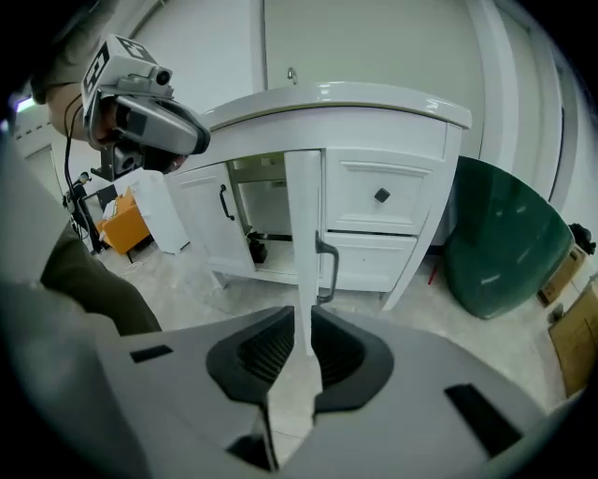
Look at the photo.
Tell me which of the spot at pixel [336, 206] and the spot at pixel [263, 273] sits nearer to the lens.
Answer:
the spot at pixel [336, 206]
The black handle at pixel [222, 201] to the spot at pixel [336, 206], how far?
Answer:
approx. 36.2 cm
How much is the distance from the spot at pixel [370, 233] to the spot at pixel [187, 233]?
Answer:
approx. 77.8 cm
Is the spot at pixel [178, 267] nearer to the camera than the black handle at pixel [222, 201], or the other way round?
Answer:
the black handle at pixel [222, 201]
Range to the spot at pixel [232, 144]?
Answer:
approx. 32.2 cm
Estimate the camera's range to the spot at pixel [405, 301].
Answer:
approx. 61.9 cm
